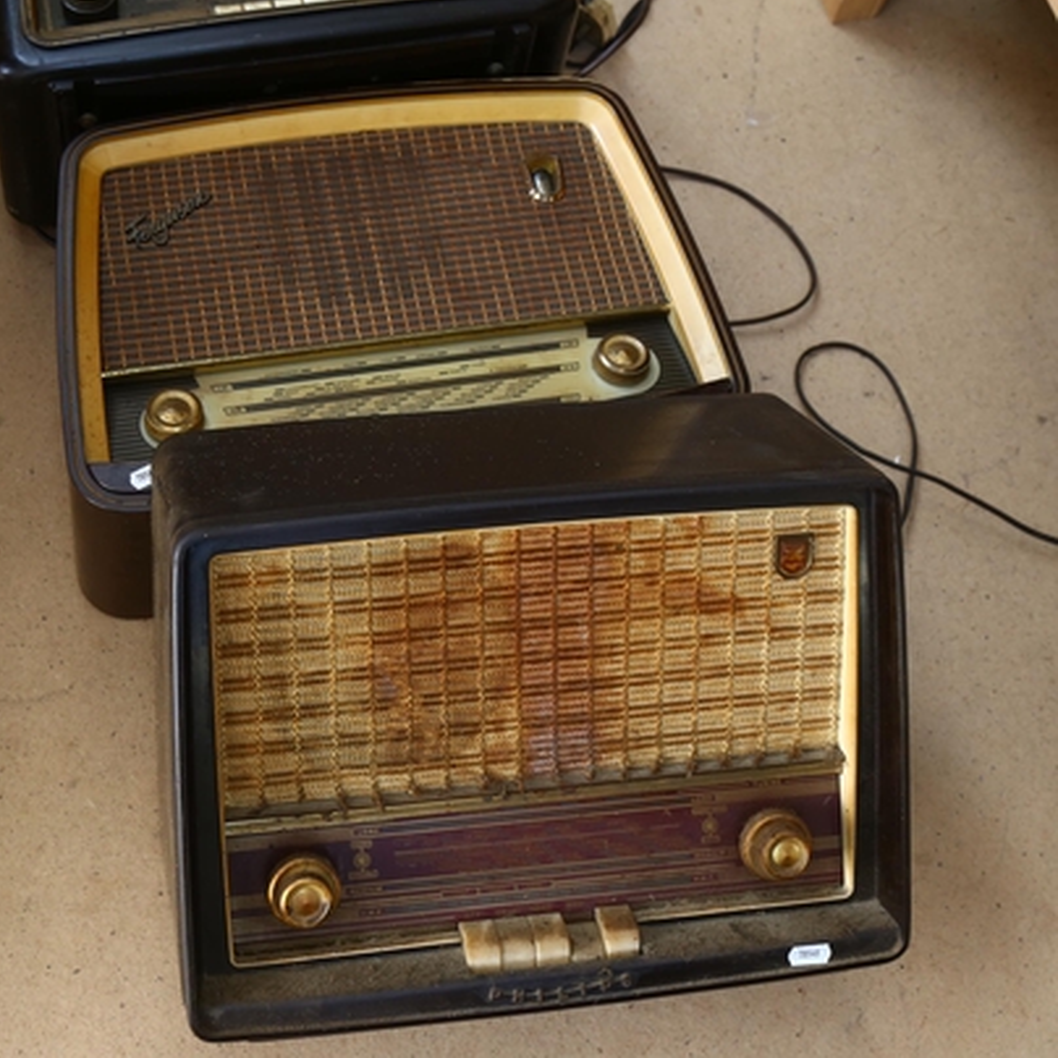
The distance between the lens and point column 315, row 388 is 1474 millimetres.
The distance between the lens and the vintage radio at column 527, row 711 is 1233 millimetres.
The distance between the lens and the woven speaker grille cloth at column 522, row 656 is 1221 millimetres.
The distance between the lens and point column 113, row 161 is 1543 millimetres.
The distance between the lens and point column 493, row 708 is 1229 millimetres.
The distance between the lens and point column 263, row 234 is 1531 millimetres.
